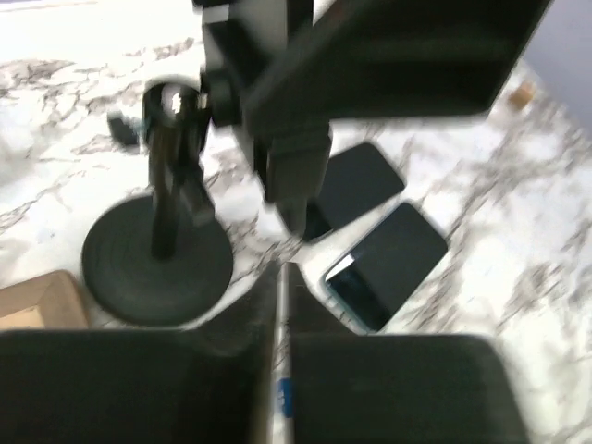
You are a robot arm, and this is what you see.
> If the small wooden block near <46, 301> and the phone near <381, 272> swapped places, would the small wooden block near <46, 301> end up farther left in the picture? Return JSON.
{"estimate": "no"}
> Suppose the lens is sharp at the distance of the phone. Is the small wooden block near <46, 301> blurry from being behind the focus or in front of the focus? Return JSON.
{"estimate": "in front of the focus"}
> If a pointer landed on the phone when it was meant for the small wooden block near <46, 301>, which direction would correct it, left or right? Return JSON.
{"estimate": "left"}
